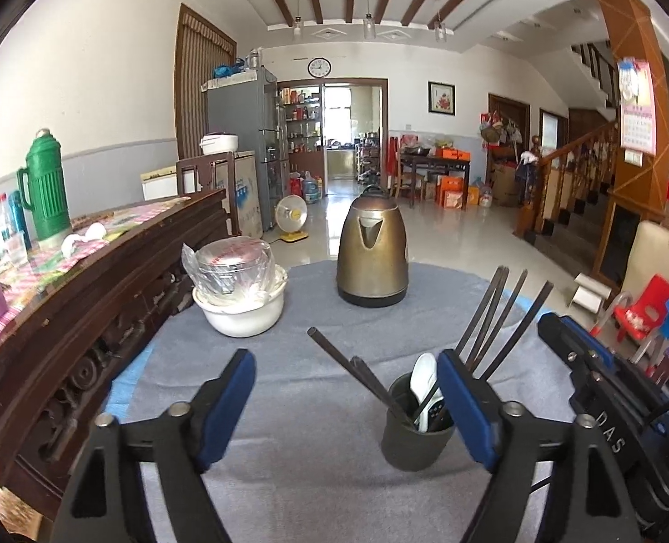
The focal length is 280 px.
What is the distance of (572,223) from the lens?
205.5 cm

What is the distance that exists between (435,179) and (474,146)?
961 millimetres

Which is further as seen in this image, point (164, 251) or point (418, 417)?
point (164, 251)

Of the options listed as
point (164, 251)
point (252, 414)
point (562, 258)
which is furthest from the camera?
point (562, 258)

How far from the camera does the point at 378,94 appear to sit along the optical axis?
142.13 inches

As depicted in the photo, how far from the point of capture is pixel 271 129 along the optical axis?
2.652m

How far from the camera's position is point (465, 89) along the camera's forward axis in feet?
10.788

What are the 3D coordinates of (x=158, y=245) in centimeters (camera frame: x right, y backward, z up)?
(-37.0, -50.3, 5.6)

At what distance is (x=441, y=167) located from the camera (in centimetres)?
360.1

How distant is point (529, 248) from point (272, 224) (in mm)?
2593

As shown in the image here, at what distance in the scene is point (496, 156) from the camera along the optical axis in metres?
3.720

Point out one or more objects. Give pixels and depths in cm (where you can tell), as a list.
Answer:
- green thermos (48, 185)
- grey cloth (299, 444): 28.3 cm
- plastic-wrapped metal pot (233, 269): 41.1 cm

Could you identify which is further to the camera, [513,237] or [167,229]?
[513,237]

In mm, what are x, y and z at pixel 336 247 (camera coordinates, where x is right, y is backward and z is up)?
(15, -2298, 194)

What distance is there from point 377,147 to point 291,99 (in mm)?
1525

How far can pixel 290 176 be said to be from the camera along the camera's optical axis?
3575 mm

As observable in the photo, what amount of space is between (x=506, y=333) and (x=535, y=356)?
2.89 inches

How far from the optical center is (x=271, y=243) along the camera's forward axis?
241.0 centimetres
